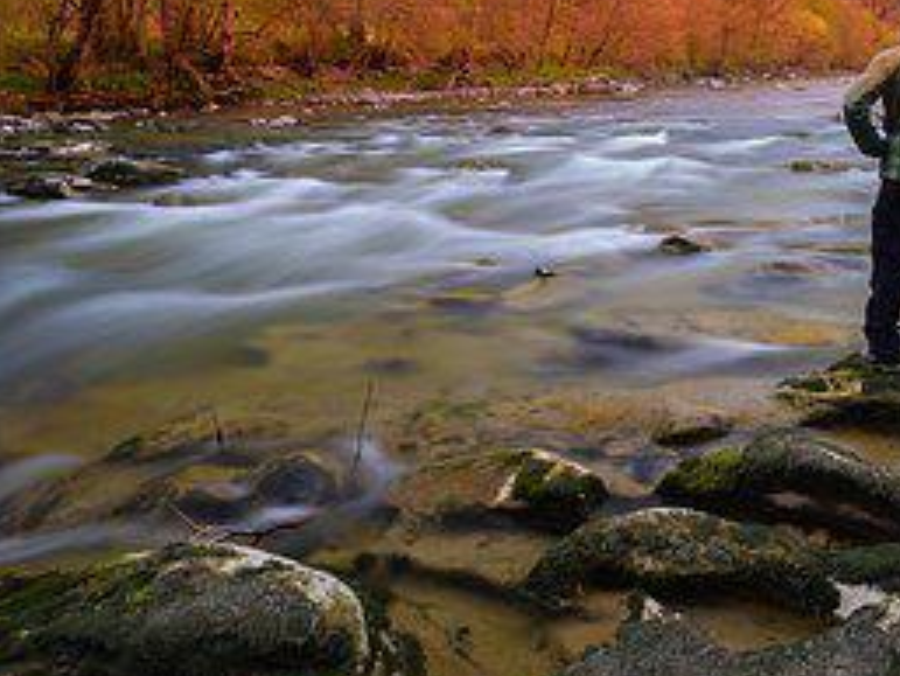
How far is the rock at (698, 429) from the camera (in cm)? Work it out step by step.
Opposite edges: (651, 437), (734, 421)
Real size ≈ 36.0 cm
Size in pixels = sqrt((734 - 651)^2 + (437 - 421)^2) = 85 px
Focal length ≈ 1000 px
Depth = focal length * real size / size in pixels = 1000 * 36.0 / 85 = 423.5 cm
